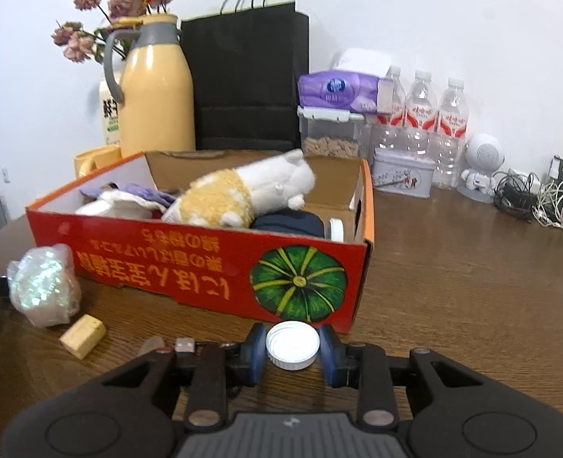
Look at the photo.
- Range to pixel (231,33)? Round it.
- ~0.46 m
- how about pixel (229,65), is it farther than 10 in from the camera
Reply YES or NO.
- YES
